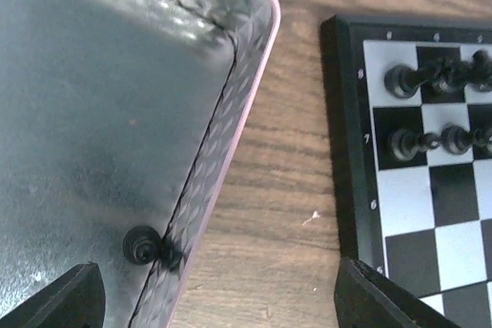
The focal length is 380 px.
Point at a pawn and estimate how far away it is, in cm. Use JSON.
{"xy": [406, 144], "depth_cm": 17.6}
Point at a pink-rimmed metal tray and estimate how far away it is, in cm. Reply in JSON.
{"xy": [91, 51], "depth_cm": 15.6}
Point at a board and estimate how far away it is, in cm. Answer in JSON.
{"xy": [431, 218], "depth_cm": 18.8}
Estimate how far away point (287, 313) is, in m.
0.179
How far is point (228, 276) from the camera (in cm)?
17.1
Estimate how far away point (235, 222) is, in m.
0.174
